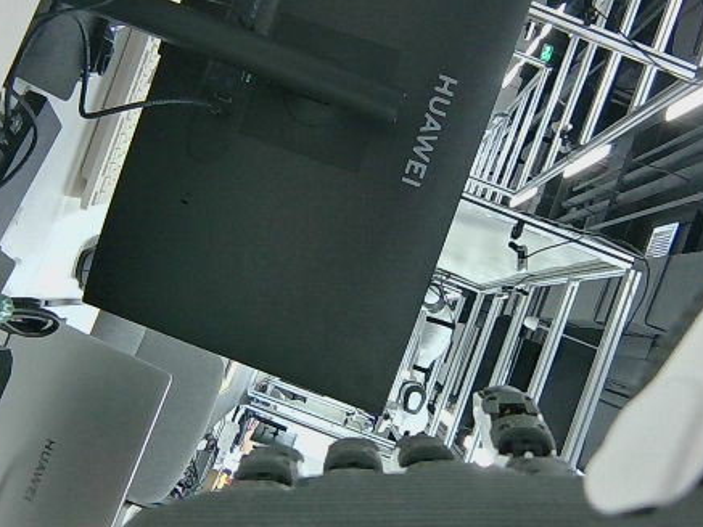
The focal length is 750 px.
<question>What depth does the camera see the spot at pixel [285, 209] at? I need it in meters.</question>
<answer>About 0.700 m.</answer>
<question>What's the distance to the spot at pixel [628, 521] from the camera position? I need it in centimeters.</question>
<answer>About 7.6 cm.</answer>
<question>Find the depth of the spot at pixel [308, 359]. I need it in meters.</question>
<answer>About 0.702 m.</answer>
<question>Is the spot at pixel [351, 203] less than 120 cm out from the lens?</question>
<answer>Yes.</answer>
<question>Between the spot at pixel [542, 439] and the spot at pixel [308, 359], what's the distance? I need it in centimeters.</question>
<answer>About 54.8 cm.</answer>
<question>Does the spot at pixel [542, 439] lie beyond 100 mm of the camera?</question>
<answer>Yes.</answer>
